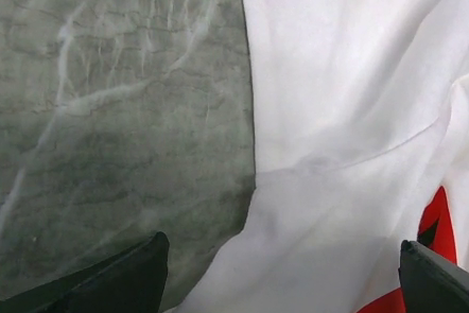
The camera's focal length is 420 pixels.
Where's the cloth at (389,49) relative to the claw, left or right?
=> right
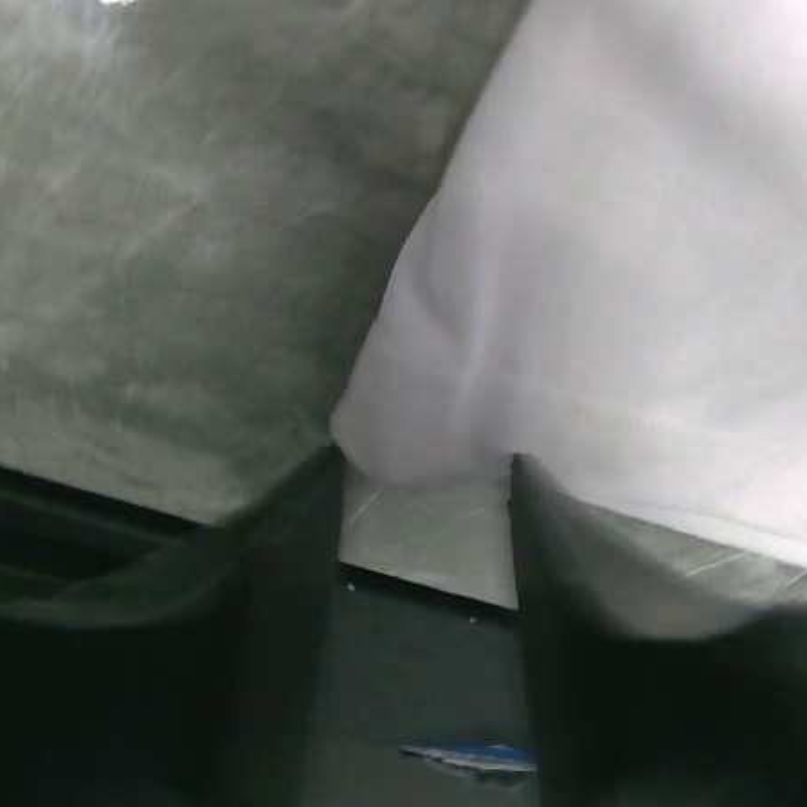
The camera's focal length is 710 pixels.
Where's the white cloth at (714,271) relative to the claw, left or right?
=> right
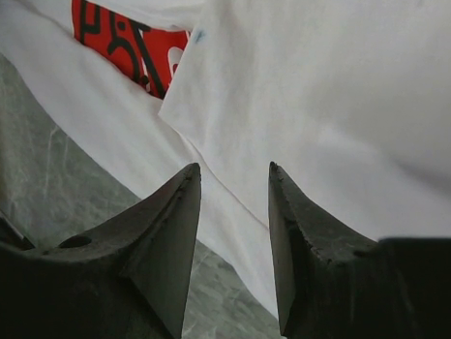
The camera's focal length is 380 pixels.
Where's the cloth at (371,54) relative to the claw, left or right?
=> right
